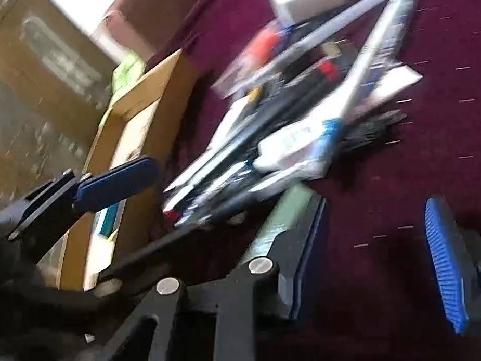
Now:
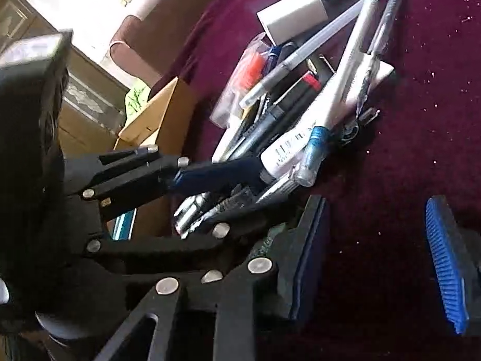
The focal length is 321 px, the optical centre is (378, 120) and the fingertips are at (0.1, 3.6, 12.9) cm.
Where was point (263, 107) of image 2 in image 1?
[272, 89]
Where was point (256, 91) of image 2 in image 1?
[266, 71]
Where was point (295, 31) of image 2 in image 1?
[312, 12]
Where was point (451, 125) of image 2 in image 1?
[471, 125]
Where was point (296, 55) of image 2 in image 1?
[311, 38]
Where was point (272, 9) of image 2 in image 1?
out of view
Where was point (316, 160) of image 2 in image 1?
[328, 152]
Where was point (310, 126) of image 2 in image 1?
[321, 119]
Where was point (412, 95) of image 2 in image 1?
[433, 91]
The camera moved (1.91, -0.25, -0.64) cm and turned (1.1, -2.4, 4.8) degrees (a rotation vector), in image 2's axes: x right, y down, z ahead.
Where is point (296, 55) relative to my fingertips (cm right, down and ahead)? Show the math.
In image 1: (311, 38)
Lens distortion: small
With the camera's turn undone = (311, 38) rotated by (-1.1, 2.4, -4.8) degrees = (319, 50)
Disparity in x = 319 - 296 = 23 px
Pixels from centre = 319 - 378 = -59 px
Depth = (focal length · move right - pixels from centre · move ahead) / disparity = (321 · 1.91 - (-59) · (-0.64)) / 23 = (613.11 - 37.76) / 23 = 575.35 / 23 = 25.0 cm
Right of the camera ≈ -6.6 cm
Down from the camera ≈ -5.2 cm
From the fingertips = (right, down, depth) - fingertips = (-6.6, -5.2, 25.0) - (0.1, 3.6, 12.9) = (-6.7, -8.8, 12.1) cm
Between the fingers? no
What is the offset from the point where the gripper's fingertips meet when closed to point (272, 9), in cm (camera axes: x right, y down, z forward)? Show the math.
In image 1: out of view, so can't triangulate
Depth ≈ 28.5 cm
Right of the camera ≈ -10.2 cm
Down from the camera ≈ -10.7 cm
From the fingertips = (right, down, depth) - fingertips = (-10.2, -10.7, 28.5) - (0.1, 3.6, 12.9) = (-10.3, -14.3, 15.6) cm
Between the fingers? no
